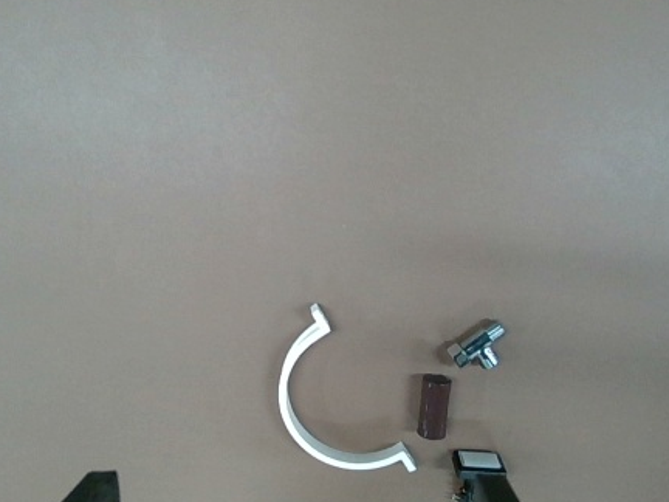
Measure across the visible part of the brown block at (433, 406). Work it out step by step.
Actual span ≈ 6.7 cm
Edge pixels: (431, 439), (436, 374)
Apparent span = √((436 - 431)² + (439 - 374)²) = 65 px
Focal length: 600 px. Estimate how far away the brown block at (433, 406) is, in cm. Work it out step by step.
Distance = focal length · actual span / apparent span = 600 · 6.7 / 65 = 61.8 cm
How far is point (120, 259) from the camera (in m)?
0.596
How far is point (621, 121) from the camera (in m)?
0.578
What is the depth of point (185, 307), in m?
0.606
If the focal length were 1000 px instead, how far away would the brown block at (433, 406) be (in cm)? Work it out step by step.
Distance = focal length · actual span / apparent span = 1000 · 6.7 / 65 = 103.1 cm
